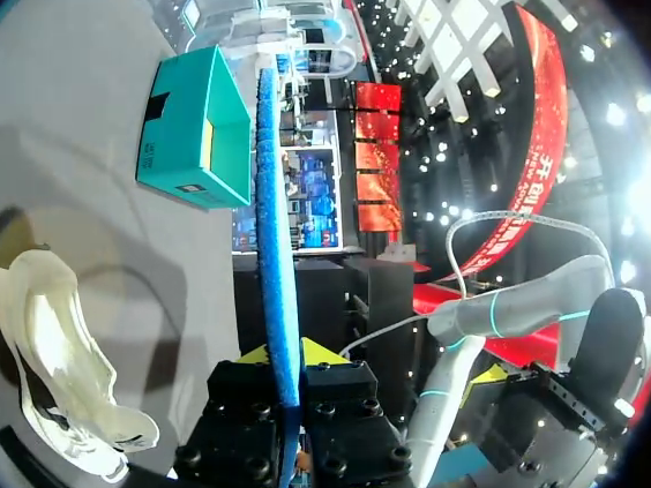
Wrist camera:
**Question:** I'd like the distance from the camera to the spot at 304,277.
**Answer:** The camera is 232.4 centimetres from the spot at 304,277.

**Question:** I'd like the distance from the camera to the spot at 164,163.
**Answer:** The camera is 33.8 centimetres from the spot at 164,163.

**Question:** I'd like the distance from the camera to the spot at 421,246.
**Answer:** The camera is 670.5 centimetres from the spot at 421,246.

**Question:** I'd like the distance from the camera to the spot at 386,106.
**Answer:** The camera is 661.5 centimetres from the spot at 386,106.

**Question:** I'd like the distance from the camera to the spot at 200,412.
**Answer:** The camera is 47.6 centimetres from the spot at 200,412.

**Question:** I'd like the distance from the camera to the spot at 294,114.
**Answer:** The camera is 586.1 centimetres from the spot at 294,114.

